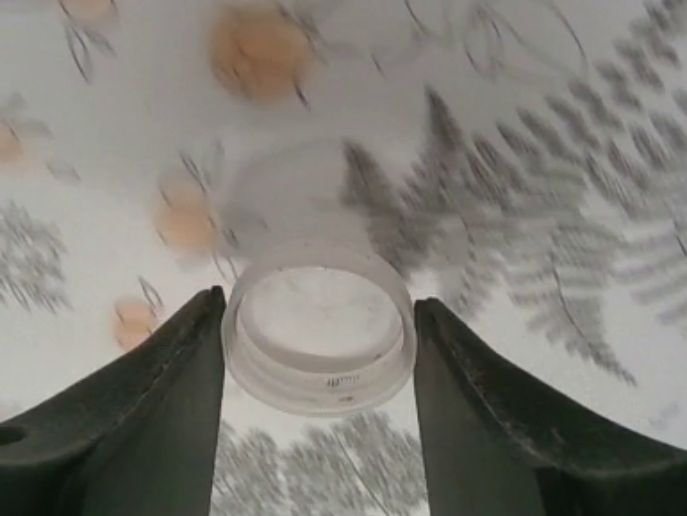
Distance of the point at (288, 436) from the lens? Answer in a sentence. The distance from the camera to the point at (288, 436) is 196 mm.
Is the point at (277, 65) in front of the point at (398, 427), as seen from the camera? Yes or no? Yes
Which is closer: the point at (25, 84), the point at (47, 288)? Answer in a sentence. Of the point at (25, 84) and the point at (47, 288), nearest the camera position is the point at (25, 84).
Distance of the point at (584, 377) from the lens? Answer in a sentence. The point at (584, 377) is at a depth of 179 mm.
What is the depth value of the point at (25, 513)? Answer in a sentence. As far as I can tell, the point at (25, 513) is 52 mm from the camera.
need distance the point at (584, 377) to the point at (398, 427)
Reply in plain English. Straight-line distance, the point at (584, 377) to the point at (398, 427): 50 mm.
